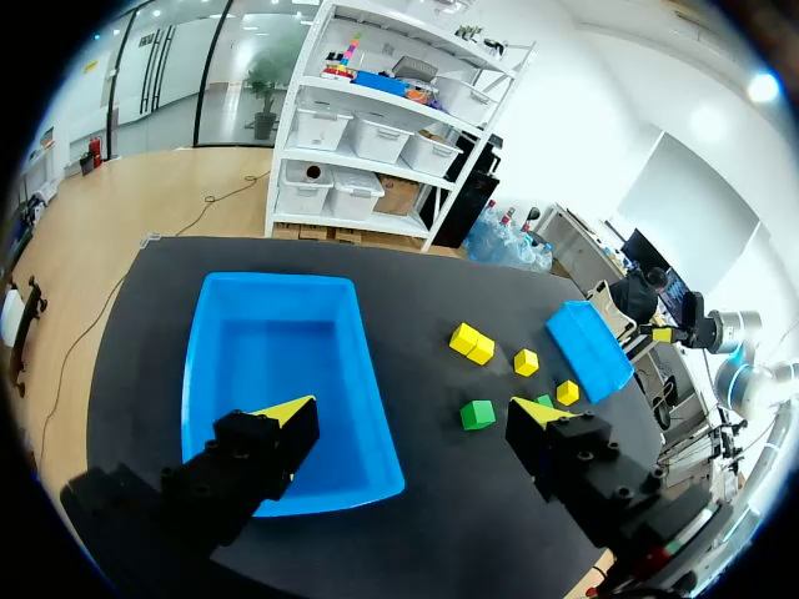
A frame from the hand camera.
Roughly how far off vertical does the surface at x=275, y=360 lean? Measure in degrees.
89 deg.
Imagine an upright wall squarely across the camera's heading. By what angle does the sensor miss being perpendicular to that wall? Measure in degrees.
48 deg.
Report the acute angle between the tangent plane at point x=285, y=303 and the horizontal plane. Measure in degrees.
90 deg.
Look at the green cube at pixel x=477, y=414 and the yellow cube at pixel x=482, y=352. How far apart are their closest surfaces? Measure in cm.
8 centimeters.
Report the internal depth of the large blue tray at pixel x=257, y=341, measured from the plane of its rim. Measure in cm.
7 centimeters.
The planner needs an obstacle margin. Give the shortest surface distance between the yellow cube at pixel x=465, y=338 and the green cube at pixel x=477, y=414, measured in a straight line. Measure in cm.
9 centimeters.
